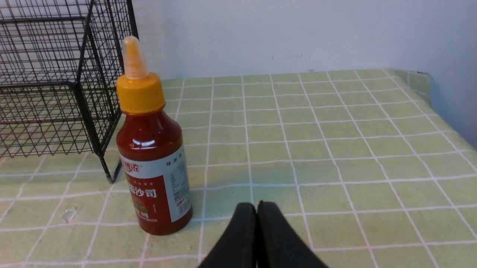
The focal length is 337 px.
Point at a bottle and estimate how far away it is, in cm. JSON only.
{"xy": [153, 148], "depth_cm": 25.7}
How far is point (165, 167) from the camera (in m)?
0.27
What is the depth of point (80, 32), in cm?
52.9
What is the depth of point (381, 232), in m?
0.30
